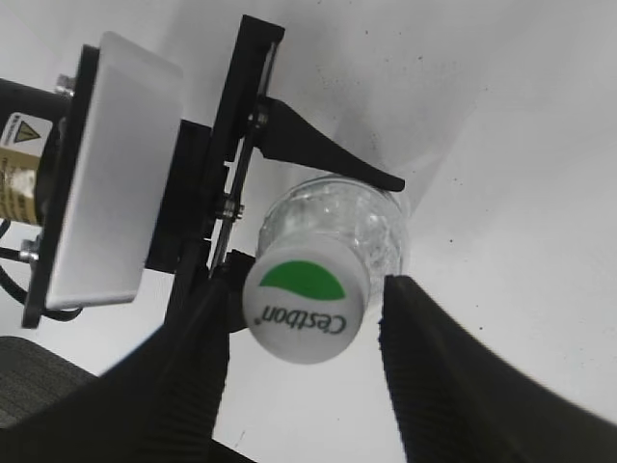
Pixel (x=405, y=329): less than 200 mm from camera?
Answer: yep
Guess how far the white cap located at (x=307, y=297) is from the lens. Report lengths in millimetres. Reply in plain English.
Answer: In this image, the depth of the white cap located at (x=307, y=297) is roughly 126 mm.
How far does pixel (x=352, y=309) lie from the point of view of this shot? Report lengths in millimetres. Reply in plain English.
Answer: Along the camera's viewing axis, pixel (x=352, y=309) is 125 mm out.
